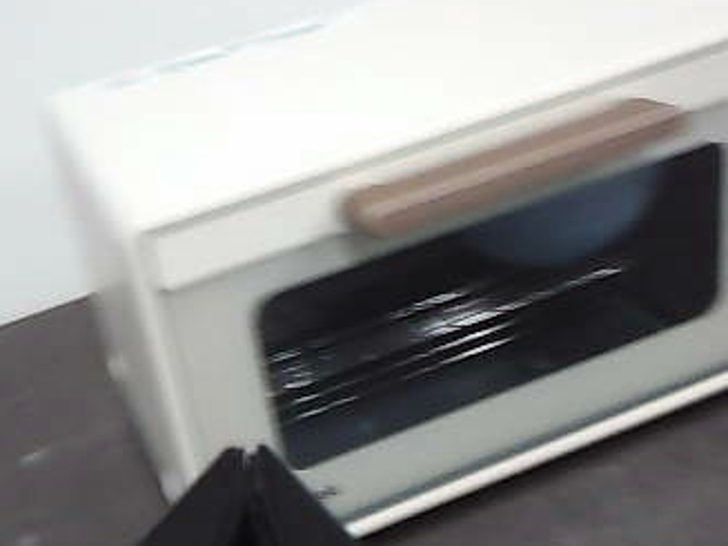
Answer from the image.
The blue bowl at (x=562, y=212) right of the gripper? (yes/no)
Yes
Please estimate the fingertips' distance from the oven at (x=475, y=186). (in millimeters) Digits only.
268
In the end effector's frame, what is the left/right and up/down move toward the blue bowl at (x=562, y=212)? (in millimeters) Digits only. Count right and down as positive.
[132, 53]
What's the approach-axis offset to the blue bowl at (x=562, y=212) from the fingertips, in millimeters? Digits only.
303
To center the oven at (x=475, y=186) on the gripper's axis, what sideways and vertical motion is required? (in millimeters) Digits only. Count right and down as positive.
[83, 28]
